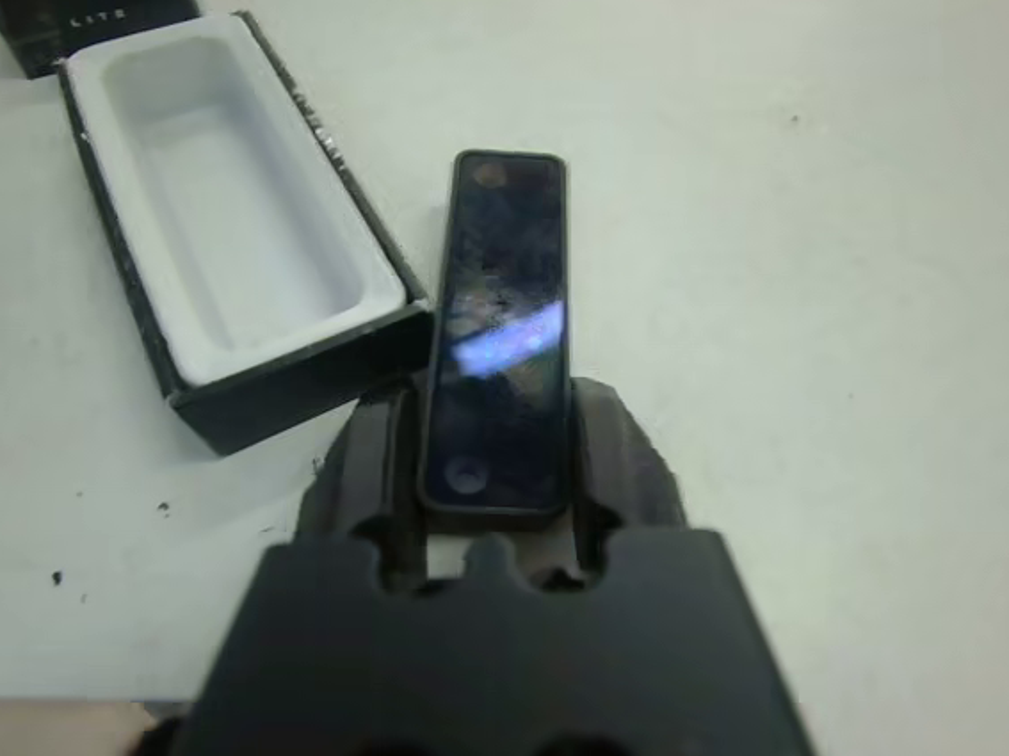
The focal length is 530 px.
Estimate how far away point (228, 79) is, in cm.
13.3
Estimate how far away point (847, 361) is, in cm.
12.9
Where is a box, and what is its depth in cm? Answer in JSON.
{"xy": [278, 305], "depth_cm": 11.9}
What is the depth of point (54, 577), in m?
0.095
